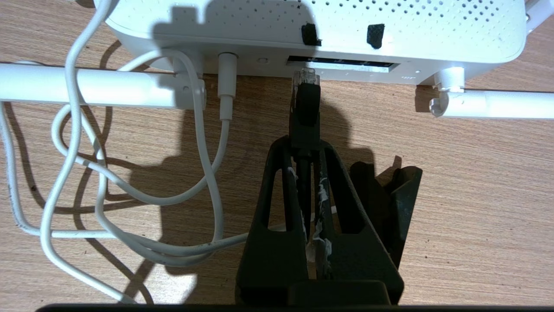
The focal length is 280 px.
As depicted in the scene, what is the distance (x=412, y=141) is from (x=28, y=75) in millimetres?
198

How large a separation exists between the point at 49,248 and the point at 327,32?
157 mm

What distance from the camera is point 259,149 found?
6.02 inches

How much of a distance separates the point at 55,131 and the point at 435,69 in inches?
7.61

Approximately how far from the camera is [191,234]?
145 millimetres

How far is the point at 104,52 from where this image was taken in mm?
145

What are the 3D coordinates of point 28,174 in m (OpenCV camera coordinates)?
(-0.121, 0.006, 0.135)

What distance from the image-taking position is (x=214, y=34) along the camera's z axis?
4.78 inches

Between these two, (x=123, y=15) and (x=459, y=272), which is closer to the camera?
(x=123, y=15)

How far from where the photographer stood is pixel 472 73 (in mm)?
151

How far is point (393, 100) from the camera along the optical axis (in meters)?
0.17

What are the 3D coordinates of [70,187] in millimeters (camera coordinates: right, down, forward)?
(-103, 13, 139)

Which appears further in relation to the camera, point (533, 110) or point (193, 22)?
point (533, 110)

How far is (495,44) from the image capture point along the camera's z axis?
0.14 metres

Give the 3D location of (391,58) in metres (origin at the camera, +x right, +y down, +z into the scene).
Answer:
(0.055, -0.049, 0.132)

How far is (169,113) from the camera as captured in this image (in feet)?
0.48

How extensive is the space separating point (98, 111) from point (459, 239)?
0.22 meters

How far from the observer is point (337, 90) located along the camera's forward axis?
0.528ft

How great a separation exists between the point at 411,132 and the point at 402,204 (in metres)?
0.05

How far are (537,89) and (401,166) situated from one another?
0.381ft

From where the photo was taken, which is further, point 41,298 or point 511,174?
point 511,174
